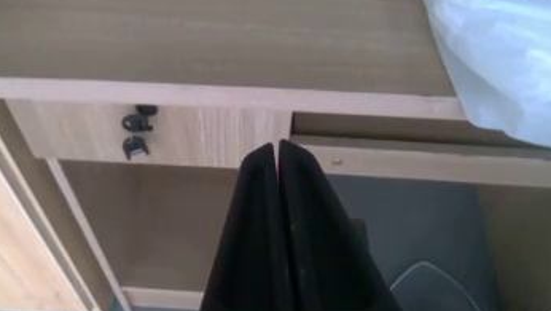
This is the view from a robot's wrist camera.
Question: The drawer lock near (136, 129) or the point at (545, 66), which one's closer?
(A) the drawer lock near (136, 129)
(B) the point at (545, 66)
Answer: B

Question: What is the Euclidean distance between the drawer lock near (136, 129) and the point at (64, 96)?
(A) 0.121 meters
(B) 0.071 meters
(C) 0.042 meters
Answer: B

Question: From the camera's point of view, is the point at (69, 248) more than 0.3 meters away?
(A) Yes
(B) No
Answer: A

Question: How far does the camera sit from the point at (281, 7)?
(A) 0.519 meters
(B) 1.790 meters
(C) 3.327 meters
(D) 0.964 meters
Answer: A

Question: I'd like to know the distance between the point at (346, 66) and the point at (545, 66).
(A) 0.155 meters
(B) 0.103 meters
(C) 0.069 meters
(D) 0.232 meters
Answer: A

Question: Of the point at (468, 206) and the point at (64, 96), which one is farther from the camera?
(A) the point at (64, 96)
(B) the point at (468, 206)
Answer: B

